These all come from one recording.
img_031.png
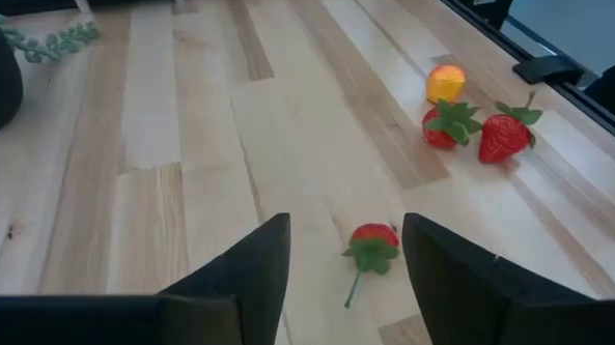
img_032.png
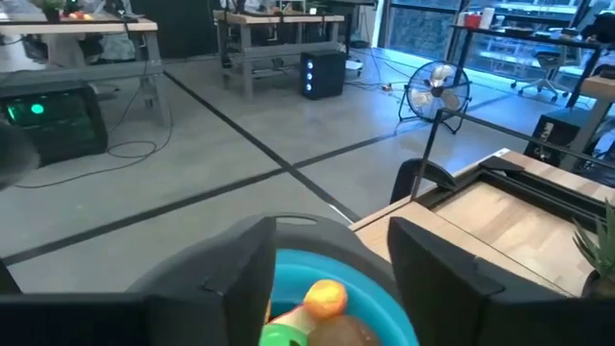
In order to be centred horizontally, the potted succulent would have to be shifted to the left.
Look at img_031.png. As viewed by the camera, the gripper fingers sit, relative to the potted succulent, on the right.
